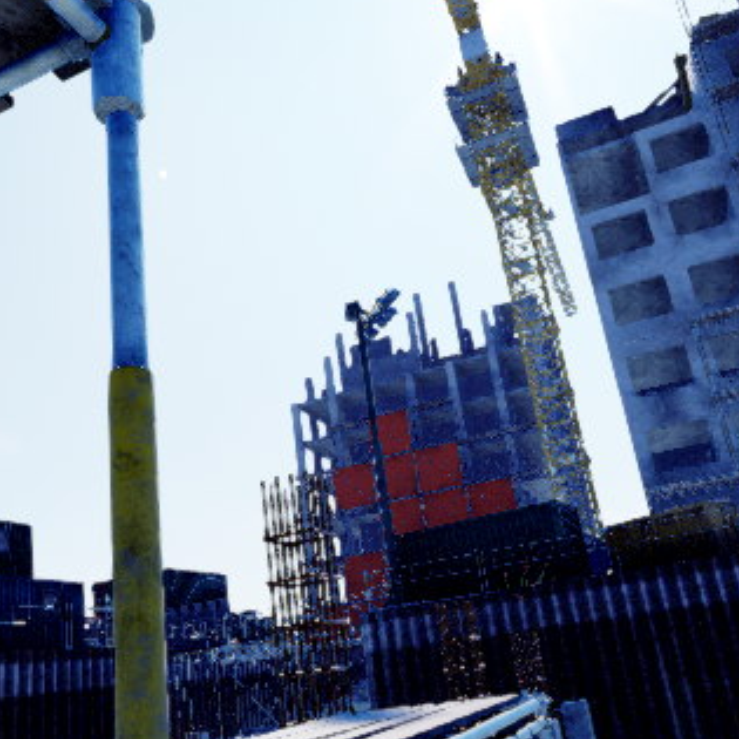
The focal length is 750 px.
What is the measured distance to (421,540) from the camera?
1017 inches

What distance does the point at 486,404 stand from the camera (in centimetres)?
6853

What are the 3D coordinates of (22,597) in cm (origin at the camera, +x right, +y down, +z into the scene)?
(-1160, 767, 2440)

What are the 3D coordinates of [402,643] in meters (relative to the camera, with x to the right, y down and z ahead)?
(1.04, 8.76, 23.28)

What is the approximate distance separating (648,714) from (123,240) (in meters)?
22.5

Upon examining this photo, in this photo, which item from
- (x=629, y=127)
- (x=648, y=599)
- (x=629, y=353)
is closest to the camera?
(x=648, y=599)

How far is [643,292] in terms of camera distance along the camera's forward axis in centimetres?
4287

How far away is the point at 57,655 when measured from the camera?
22.1 metres

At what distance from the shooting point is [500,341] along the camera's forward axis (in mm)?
76549

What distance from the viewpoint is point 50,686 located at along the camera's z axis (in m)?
21.5

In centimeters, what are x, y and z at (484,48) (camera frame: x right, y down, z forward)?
(927, -2574, 6277)

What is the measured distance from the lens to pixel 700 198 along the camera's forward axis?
42.2 meters

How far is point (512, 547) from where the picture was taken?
24.2m

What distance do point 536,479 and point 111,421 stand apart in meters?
64.2

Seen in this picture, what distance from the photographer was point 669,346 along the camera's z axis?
127 ft

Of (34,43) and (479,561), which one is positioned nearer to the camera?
(34,43)

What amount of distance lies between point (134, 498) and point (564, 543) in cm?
2345

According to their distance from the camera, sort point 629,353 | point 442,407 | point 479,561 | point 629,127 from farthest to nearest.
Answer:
point 442,407
point 629,127
point 629,353
point 479,561

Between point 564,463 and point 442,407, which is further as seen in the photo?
point 442,407

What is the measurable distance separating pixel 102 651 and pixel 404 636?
9831 mm

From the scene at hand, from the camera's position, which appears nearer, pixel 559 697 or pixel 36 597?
pixel 559 697

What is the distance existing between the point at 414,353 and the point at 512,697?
7095 centimetres

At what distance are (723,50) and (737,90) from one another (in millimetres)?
3338
